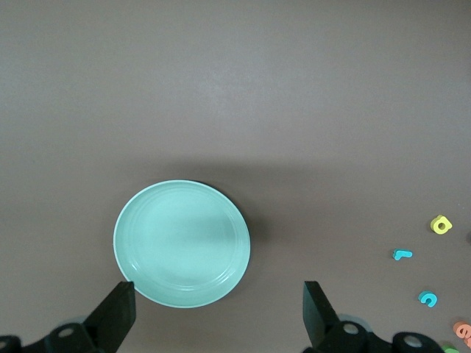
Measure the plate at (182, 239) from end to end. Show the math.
Physical span ≈ 19.7 cm
Opposite edges: (113, 244), (249, 244)
Apparent span = 249 - 113 = 136 px
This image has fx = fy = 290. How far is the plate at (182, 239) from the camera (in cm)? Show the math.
Depth = focal length × physical span / apparent span = 290 × 19.7 / 136 = 42.0 cm
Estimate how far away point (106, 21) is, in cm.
37.8
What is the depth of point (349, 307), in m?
0.456
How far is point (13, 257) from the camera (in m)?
0.443
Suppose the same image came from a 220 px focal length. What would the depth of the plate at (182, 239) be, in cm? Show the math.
Depth = focal length × physical span / apparent span = 220 × 19.7 / 136 = 31.9 cm
